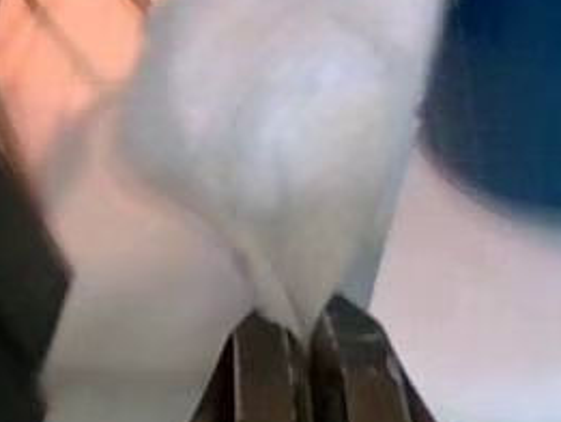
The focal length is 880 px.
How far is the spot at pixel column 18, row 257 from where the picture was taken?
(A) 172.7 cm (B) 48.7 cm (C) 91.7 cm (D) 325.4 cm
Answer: C
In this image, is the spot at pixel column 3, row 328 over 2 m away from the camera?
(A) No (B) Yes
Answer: A
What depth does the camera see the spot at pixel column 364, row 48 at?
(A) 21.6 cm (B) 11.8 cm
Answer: B
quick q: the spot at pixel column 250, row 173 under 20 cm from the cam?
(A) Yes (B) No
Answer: A
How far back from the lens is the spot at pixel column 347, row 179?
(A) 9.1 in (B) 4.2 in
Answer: B
